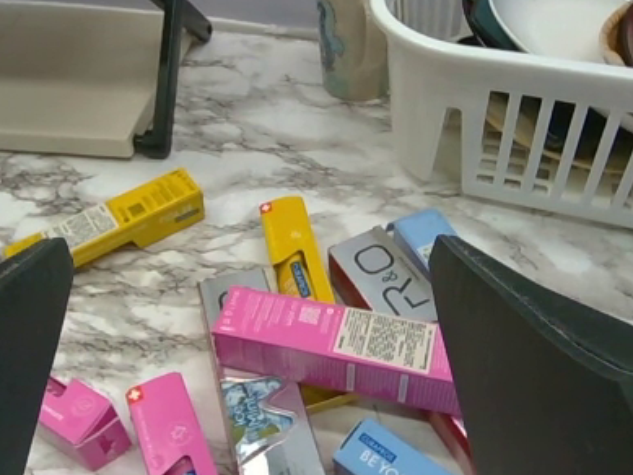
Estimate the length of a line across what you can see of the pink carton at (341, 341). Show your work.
Physical size ≈ 4.8 cm
Edges: (332, 387), (348, 307)
Apparent size = √((348 − 332)² + (387 − 307)²) = 82 px
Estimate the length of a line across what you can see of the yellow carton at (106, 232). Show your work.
Physical size ≈ 3.9 cm
Edges: (95, 205), (114, 248)
Apparent size = √((114 − 95)² + (248 − 205)²) = 47 px
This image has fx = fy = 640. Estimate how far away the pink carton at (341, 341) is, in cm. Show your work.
Depth = focal length × physical size ÷ apparent size = 640 × 4.8 ÷ 82 = 37.5 cm
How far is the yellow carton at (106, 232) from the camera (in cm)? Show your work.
Depth = focal length × physical size ÷ apparent size = 640 × 3.9 ÷ 47 = 53.1 cm
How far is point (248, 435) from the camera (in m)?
0.365
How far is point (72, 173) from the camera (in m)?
0.612
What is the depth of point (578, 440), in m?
0.077
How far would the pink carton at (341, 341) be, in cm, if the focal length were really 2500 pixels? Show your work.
Depth = focal length × physical size ÷ apparent size = 2500 × 4.8 ÷ 82 = 146.3 cm
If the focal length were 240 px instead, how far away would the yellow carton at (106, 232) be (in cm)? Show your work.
Depth = focal length × physical size ÷ apparent size = 240 × 3.9 ÷ 47 = 19.9 cm
